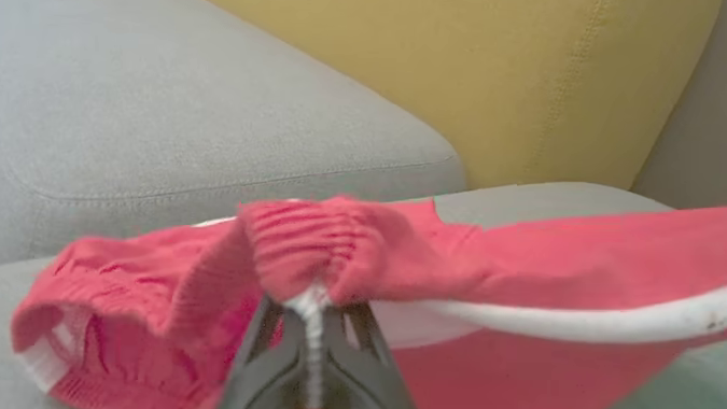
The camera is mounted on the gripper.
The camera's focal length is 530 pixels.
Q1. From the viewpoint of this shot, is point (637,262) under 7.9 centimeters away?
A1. no

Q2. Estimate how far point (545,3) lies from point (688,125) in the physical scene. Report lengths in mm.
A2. 339 millimeters

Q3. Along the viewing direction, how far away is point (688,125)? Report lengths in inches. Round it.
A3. 33 inches

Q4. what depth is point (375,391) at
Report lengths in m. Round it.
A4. 0.07 meters

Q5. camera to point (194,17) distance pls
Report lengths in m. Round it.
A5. 0.97 meters

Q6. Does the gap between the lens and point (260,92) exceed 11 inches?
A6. yes

